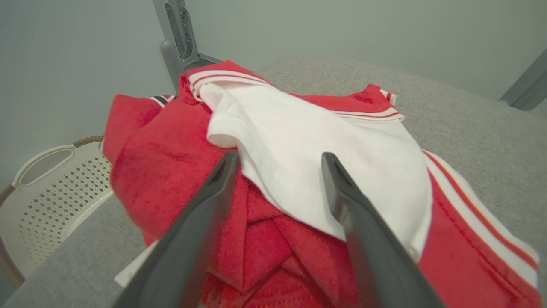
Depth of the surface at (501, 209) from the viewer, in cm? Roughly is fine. around 13 centimeters
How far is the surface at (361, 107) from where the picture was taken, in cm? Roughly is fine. around 18 centimeters
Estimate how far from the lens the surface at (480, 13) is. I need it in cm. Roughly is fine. around 38 centimeters
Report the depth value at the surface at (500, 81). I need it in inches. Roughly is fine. around 17 inches
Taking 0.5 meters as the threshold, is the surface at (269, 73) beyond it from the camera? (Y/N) N
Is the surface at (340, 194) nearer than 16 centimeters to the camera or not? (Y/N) Y
